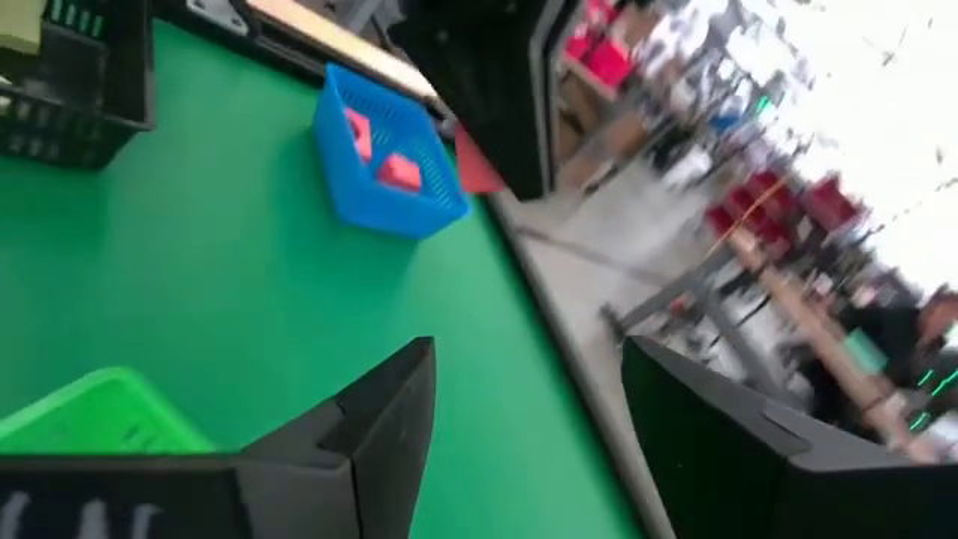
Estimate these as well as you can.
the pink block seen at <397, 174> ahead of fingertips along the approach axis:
32 centimeters
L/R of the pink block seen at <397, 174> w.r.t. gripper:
left
